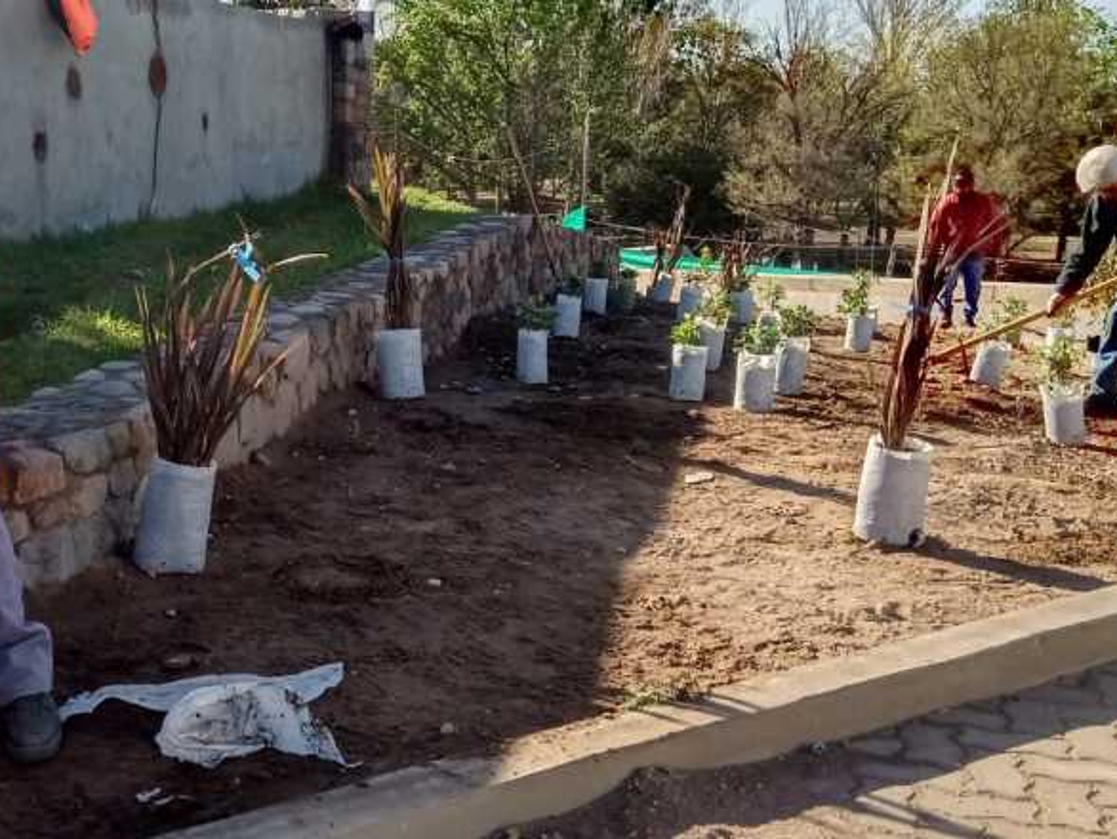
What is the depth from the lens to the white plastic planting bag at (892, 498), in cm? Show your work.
Edge pixels: (878, 433), (878, 545)
Real size parallel to the image plane ≈ 36.8 cm
Apparent size = 545 − 433 = 112 px
Focal length ≈ 1450 px
Distance from the camera = focal length × real size / apparent size = 1450 × 36.8 / 112 = 476.4 cm
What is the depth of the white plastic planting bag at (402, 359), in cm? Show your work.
Edge pixels: (398, 328), (402, 399)
Real size parallel to the image plane ≈ 33.9 cm
Apparent size = √((402 − 398)² + (399 − 328)²) = 71 px
Distance from the camera = focal length × real size / apparent size = 1450 × 33.9 / 71 = 692.3 cm
